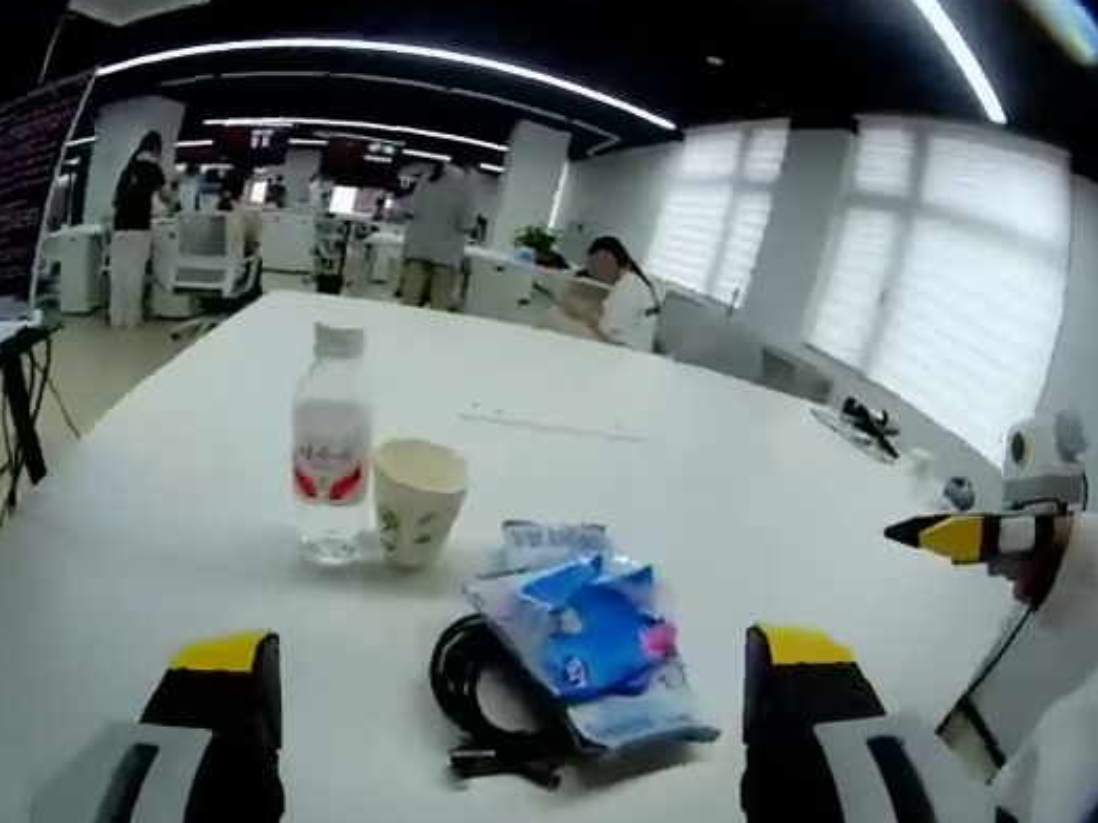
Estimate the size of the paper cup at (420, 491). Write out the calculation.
Real size ≈ 9.8 cm
Endpoints: (420, 439), (420, 567)
Size in pixels = 567 − 439 = 128 px
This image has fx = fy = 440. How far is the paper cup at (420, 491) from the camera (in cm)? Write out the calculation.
Distance = focal length × real size / size in pixels = 440 × 9.8 / 128 = 33.7 cm
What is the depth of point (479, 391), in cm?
68.9
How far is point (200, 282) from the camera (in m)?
2.258
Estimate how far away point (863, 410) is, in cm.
136.6
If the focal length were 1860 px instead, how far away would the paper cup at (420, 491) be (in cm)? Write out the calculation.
Distance = focal length × real size / size in pixels = 1860 × 9.8 / 128 = 142.4 cm
